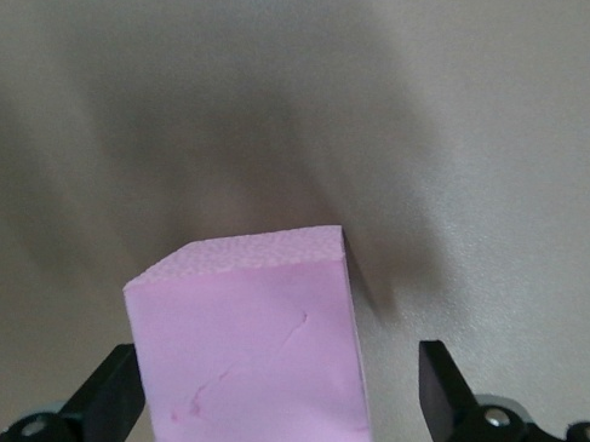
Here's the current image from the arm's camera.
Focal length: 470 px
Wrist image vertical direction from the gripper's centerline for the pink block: up
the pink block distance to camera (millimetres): 125
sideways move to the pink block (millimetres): left by 8
